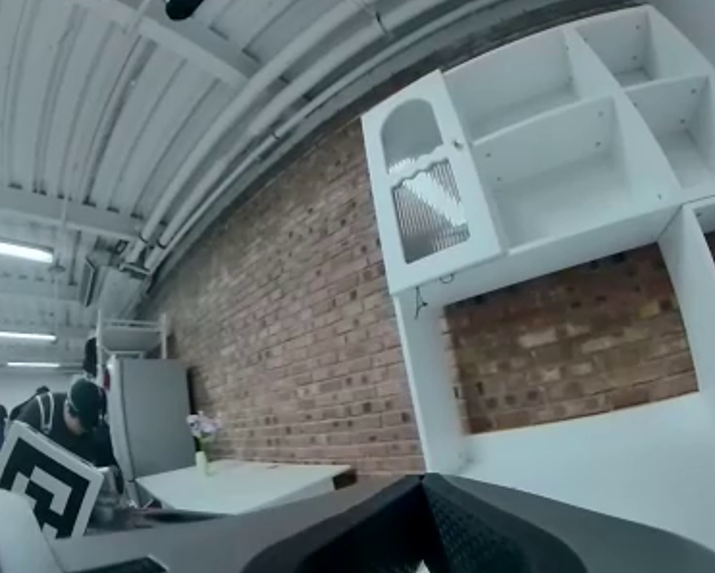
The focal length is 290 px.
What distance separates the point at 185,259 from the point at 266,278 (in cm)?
141.5

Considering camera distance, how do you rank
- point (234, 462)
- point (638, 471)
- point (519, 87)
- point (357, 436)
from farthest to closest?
point (234, 462), point (357, 436), point (519, 87), point (638, 471)

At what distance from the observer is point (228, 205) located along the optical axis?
2.17 m

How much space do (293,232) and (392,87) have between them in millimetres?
887

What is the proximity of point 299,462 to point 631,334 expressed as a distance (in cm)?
147.3

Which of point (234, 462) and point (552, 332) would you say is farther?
point (234, 462)

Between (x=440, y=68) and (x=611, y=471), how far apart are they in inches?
65.40

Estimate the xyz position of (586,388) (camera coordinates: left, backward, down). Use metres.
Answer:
(-0.639, -0.622, 0.279)

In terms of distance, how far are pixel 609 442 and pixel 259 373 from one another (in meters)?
1.60

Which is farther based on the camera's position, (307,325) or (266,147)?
(266,147)

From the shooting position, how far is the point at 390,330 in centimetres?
109.4

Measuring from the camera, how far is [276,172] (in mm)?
1820

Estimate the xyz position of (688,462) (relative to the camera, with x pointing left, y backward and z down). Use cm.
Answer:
(-59.2, -25.0, 31.0)

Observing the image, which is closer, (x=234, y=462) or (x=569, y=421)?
(x=569, y=421)

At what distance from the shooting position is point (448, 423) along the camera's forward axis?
2.363 ft

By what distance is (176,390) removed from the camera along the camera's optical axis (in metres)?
2.02

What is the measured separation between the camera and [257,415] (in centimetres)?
154.5

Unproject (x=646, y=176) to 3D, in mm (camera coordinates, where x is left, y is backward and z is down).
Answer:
(-647, -463, -295)

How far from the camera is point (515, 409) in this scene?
0.74 metres

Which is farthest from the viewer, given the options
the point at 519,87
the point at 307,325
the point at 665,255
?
the point at 307,325

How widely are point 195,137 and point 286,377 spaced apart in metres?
1.79

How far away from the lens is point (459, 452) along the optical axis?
713 mm

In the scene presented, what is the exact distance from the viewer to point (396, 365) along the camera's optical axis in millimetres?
1049
